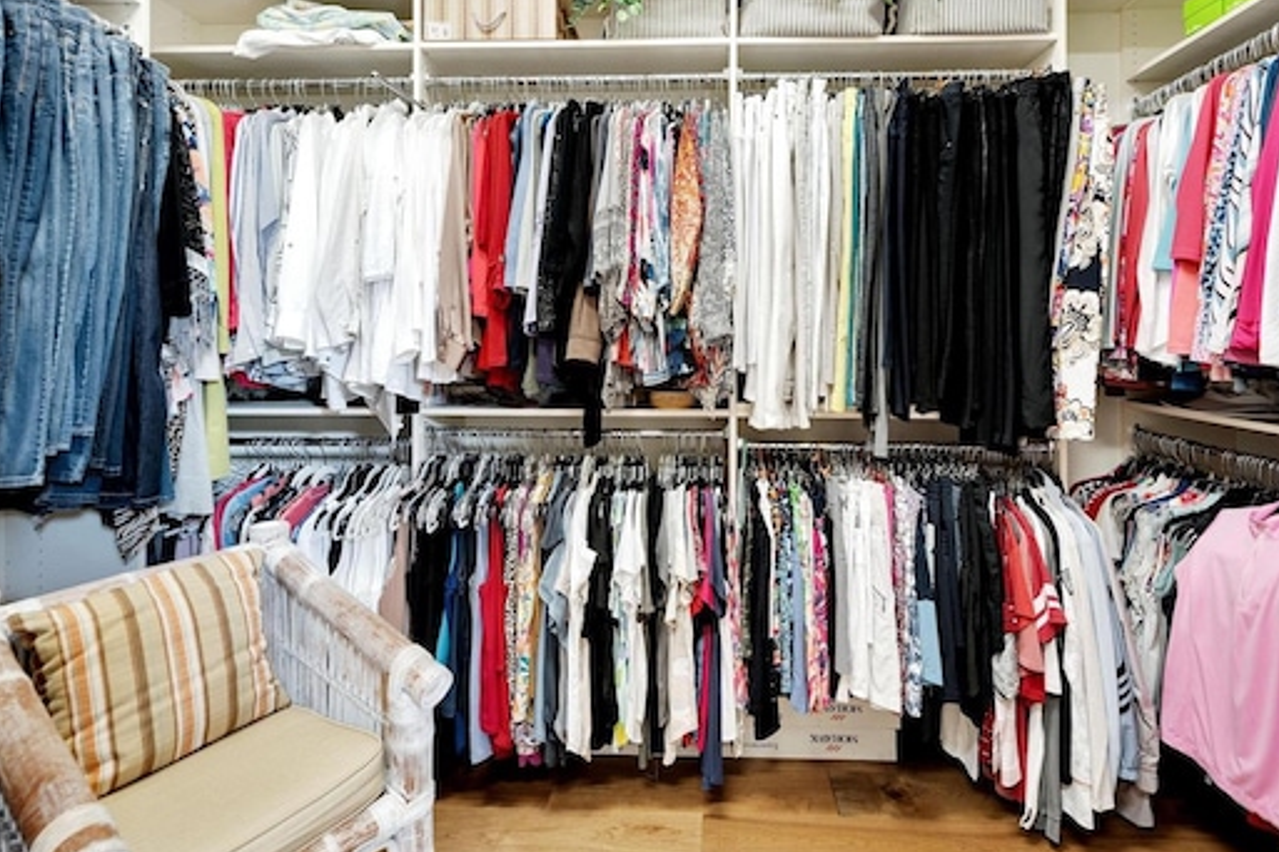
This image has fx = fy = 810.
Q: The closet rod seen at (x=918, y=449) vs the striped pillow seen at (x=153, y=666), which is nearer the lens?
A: striped pillow
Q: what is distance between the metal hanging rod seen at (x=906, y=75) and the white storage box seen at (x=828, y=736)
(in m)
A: 1.69
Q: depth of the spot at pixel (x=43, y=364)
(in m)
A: 1.30
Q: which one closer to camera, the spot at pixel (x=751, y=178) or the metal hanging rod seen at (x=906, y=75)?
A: spot at pixel (x=751, y=178)
